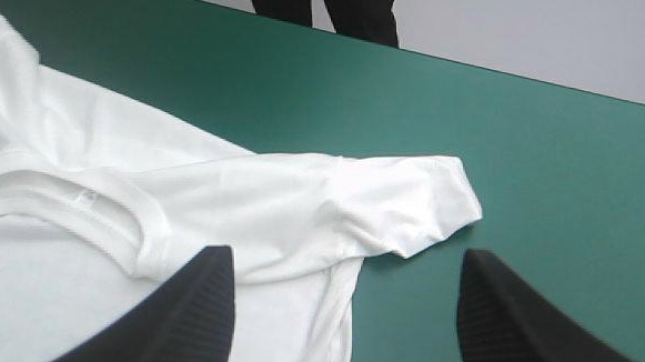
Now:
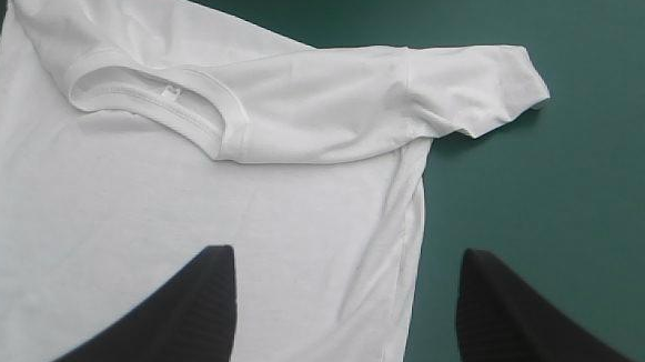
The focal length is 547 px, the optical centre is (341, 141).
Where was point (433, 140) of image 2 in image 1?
[364, 259]
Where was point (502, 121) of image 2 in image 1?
[434, 240]
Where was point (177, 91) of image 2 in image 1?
[93, 196]
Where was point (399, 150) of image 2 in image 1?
[328, 269]
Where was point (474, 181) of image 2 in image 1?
[403, 307]
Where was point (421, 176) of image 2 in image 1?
[350, 299]
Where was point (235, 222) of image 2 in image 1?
hidden
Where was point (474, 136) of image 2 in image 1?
[406, 256]
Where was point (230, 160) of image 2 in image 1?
[147, 278]
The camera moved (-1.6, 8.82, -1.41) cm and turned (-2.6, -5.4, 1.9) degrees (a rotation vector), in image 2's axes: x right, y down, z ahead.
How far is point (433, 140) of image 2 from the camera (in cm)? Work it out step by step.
Same point in image 1: (364, 259)
Lens distortion: small
Corrected for the turn = (364, 259) rotated by (2.6, 5.4, -1.9) degrees = (419, 232)
Disparity in y = 232 - 140 = 92 px
Pixels from centre = 232 - 141 = 91 px
Depth = (focal length * move down - pixels from centre * move ahead) / disparity = (547 * 8.82 - 91 * (-1.41)) / 92 = (4824.54 - (-128.31)) / 92 = 4952.85 / 92 = 53.8 cm
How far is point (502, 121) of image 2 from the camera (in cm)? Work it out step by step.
Same point in image 1: (434, 240)
Lens distortion: small
Corrected for the turn = (434, 240) rotated by (2.6, 5.4, -1.9) degrees = (490, 212)
Disparity in y = 212 - 121 = 91 px
Pixels from centre = 212 - 141 = 71 px
Depth = (focal length * move down - pixels from centre * move ahead) / disparity = (547 * 8.82 - 71 * (-1.41)) / 91 = (4824.54 - (-100.11)) / 91 = 4924.65 / 91 = 54.1 cm
